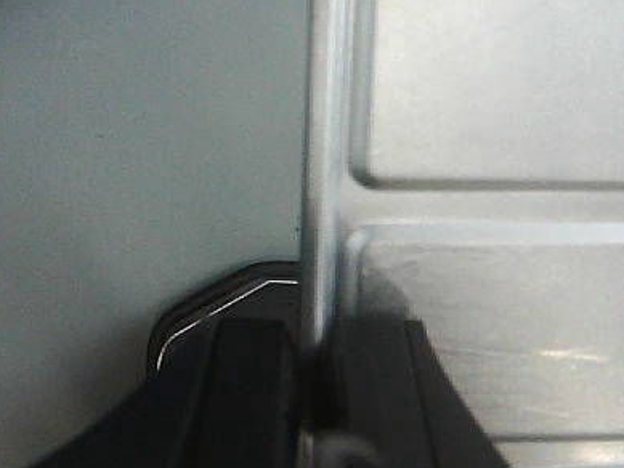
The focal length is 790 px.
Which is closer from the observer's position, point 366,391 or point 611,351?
point 366,391

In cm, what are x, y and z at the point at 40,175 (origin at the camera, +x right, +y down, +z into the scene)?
(-32.8, -7.1, 95.3)

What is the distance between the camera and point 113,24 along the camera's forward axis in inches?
36.49

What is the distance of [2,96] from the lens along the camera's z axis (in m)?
0.934

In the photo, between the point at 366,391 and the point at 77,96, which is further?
the point at 77,96

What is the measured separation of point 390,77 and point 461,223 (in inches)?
0.96

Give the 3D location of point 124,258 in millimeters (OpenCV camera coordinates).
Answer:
(-230, 30, 970)

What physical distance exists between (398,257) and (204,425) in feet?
0.145

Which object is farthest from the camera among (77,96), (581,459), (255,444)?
(77,96)

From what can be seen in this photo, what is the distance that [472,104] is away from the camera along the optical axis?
0.378 ft

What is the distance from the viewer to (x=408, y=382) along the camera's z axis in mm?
96

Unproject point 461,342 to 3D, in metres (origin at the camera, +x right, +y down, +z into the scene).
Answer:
(0.024, 0.017, 0.128)

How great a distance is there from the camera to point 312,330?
114 millimetres

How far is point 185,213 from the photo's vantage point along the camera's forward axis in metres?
0.968

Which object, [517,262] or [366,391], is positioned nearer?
[366,391]

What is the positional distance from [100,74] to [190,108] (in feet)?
0.370

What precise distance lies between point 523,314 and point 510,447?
0.083ft

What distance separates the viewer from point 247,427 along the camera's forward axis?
8.7 centimetres

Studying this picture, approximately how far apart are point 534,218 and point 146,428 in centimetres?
6.8

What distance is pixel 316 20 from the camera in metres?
0.107

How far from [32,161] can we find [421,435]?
0.937m

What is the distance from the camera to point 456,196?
0.388 ft

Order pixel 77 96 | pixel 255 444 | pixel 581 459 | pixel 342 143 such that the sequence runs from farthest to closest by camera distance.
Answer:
pixel 77 96 > pixel 581 459 > pixel 342 143 > pixel 255 444
